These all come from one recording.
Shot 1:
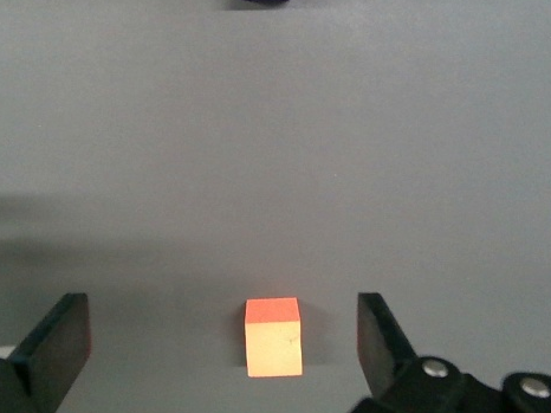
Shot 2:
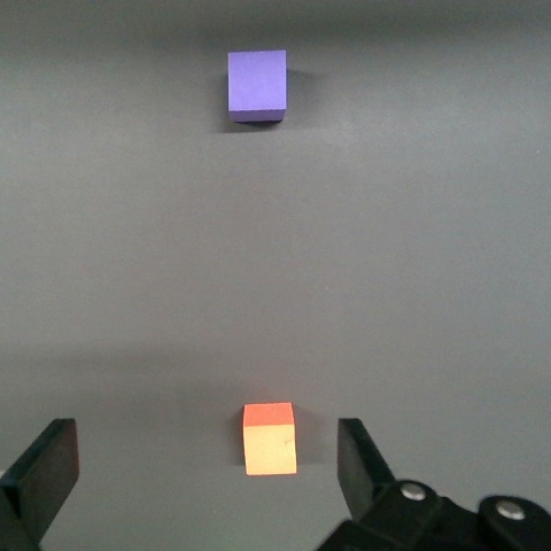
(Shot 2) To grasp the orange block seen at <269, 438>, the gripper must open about six centimetres.
